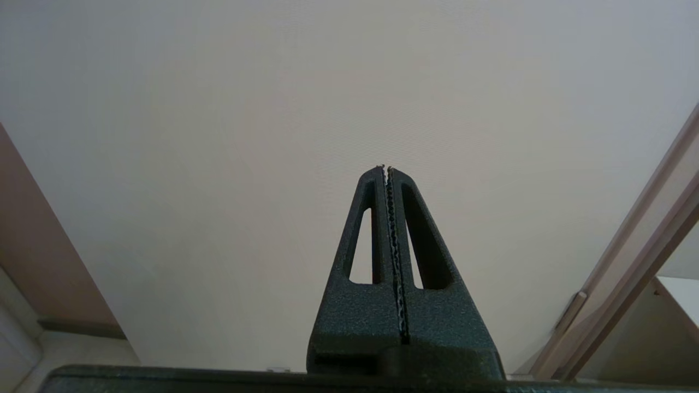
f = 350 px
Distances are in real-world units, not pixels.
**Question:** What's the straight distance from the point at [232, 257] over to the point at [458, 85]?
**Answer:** About 0.466 m

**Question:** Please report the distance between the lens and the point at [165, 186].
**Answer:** About 0.542 m

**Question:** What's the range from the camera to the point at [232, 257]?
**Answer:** About 0.631 m

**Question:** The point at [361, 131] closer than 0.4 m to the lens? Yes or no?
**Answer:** No

